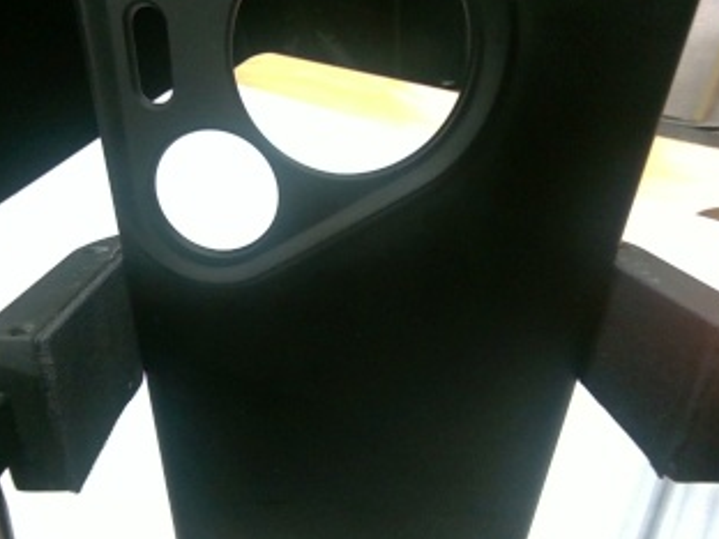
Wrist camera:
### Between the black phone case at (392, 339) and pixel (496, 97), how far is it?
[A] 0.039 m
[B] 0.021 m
[A]

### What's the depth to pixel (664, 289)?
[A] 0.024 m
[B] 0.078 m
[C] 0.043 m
[B]

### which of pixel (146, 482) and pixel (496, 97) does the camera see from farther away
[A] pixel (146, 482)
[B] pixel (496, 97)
[A]

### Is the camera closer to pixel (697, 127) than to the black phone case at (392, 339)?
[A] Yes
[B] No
[B]

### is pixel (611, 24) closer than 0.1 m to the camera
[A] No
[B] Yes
[B]

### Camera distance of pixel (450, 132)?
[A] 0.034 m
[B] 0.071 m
[B]

